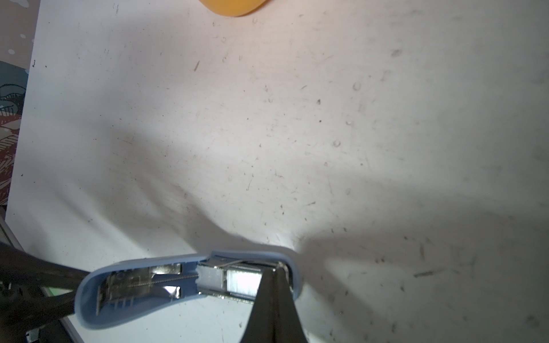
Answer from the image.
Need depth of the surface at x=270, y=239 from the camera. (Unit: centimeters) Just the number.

11.5

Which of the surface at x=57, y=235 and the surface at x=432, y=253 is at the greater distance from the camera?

surface at x=57, y=235

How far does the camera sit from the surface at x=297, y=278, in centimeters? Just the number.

10.7

